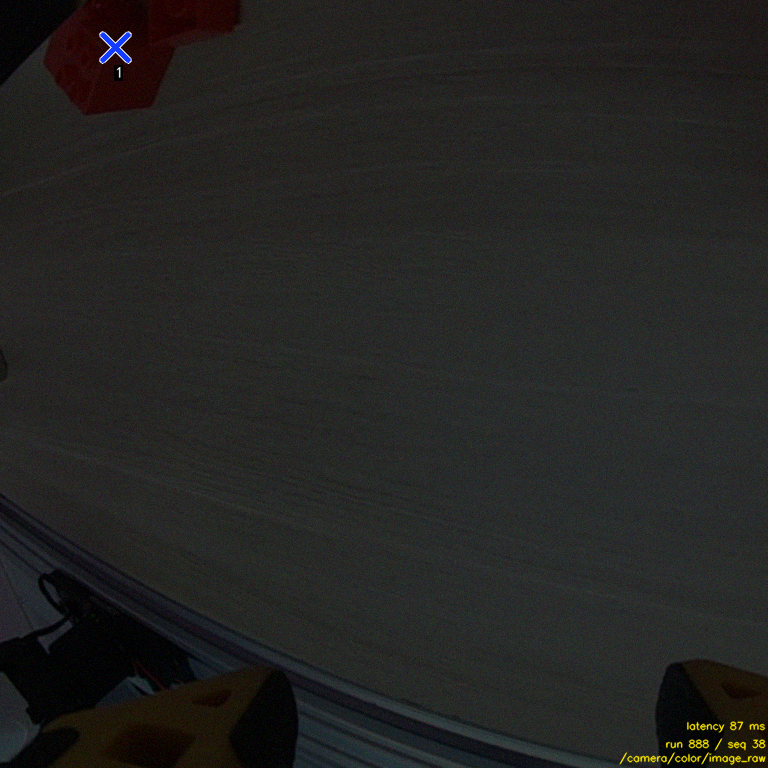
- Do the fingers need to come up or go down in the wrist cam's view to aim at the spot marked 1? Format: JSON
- {"answer": "up"}
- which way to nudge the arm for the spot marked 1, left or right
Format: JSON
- {"answer": "left"}
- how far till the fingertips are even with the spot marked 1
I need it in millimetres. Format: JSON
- {"answer_mm": 174}
